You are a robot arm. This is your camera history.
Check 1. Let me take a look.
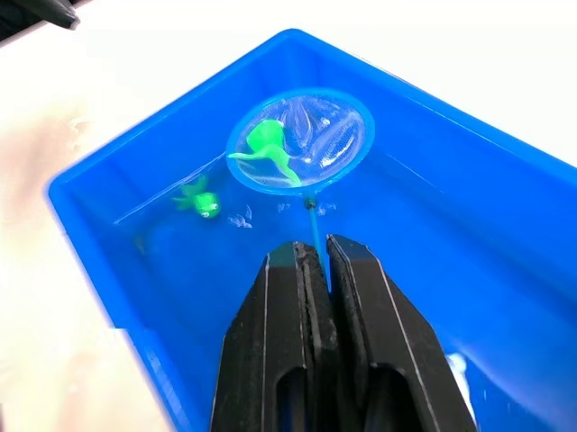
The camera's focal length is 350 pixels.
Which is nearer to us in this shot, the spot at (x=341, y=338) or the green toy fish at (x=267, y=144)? The spot at (x=341, y=338) is nearer the lens.
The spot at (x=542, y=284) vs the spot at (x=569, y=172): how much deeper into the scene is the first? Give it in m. It's 0.029 m farther away.
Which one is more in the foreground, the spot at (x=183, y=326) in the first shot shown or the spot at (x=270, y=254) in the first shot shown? Should be the spot at (x=270, y=254) in the first shot shown.
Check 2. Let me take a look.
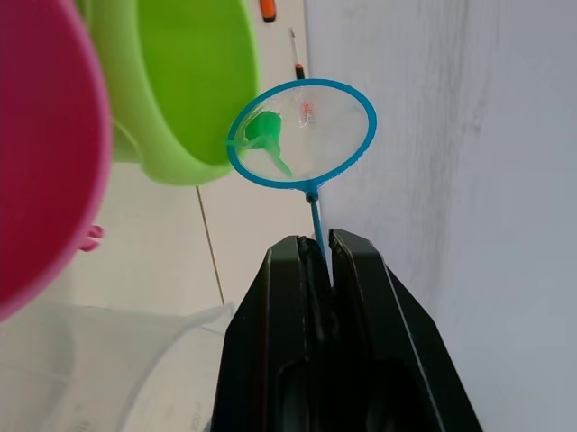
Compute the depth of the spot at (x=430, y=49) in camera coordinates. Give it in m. It's roughly 0.560 m from the lens.
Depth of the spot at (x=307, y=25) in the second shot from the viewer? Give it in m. Close to 0.580 m.
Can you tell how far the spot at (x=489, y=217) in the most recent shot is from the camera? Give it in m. Maybe 0.643 m.
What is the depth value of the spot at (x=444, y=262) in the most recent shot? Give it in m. It's roughly 0.714 m from the lens.
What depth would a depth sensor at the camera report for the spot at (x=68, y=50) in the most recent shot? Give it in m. It's roughly 0.106 m from the lens.
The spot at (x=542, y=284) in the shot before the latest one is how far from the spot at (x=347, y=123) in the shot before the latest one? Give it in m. 0.129 m
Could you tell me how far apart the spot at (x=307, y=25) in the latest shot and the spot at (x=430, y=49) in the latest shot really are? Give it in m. Best guess: 0.203 m.
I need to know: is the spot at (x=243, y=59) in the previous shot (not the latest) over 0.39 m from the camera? No
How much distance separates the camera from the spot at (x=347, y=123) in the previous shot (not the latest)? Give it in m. Around 0.172 m.
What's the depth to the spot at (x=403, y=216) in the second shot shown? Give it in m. 0.699 m or so.
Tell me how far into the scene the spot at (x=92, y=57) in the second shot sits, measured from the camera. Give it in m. It's roughly 0.108 m from the lens.
